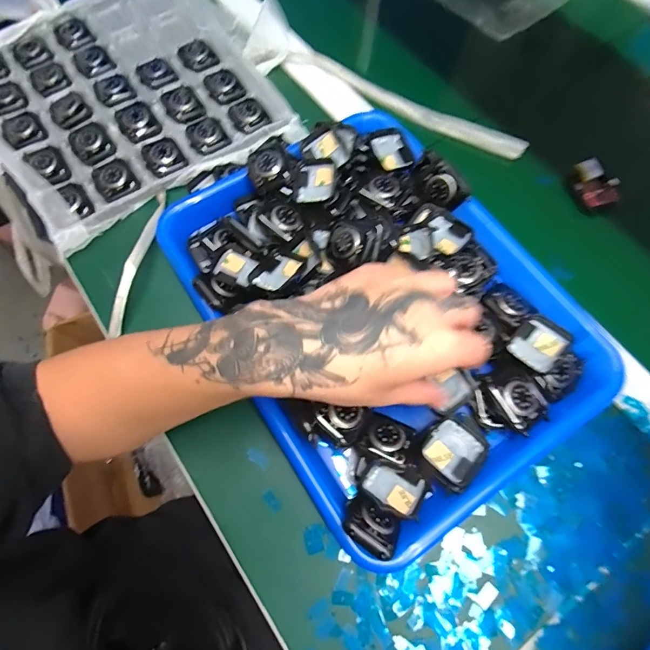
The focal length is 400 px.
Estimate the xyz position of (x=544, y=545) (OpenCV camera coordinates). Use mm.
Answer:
(156, 156, 286)

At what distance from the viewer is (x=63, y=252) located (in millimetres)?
358

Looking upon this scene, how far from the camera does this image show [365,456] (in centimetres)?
28.9

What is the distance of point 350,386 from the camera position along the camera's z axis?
0.22m

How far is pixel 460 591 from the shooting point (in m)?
0.28

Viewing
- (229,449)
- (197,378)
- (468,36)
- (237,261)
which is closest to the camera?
(197,378)

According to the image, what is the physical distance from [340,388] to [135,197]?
0.29 meters

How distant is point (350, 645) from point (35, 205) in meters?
0.44

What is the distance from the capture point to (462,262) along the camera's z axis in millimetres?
329

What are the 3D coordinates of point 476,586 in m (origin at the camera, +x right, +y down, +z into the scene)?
(0.104, 0.178, 0.276)

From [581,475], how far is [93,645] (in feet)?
1.34

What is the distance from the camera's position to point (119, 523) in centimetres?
45.3

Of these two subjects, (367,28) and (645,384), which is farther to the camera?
(367,28)

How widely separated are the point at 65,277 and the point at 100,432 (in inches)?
39.40

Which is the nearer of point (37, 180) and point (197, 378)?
point (197, 378)

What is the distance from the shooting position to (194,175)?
0.39 meters

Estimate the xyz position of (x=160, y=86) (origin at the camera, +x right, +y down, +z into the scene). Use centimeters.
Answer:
(-17.4, -25.2, 42.6)

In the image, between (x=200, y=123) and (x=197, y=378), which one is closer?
(x=197, y=378)

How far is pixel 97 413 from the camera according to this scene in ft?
0.87

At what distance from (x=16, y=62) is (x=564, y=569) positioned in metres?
0.70

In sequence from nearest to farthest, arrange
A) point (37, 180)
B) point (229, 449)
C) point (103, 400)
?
point (103, 400), point (229, 449), point (37, 180)

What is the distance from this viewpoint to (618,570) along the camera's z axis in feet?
0.91

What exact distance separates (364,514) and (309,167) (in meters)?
0.28
